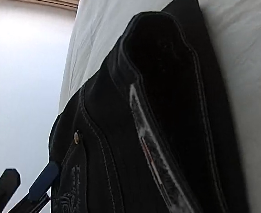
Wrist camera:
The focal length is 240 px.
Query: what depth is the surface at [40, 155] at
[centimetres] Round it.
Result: 143 centimetres
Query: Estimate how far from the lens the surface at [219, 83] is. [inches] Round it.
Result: 5 inches
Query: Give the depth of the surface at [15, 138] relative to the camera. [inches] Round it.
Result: 57 inches
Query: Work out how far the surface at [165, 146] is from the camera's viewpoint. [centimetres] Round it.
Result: 11 centimetres
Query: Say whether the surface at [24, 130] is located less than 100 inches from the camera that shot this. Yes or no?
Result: Yes
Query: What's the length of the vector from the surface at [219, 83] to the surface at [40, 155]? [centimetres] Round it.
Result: 148 centimetres
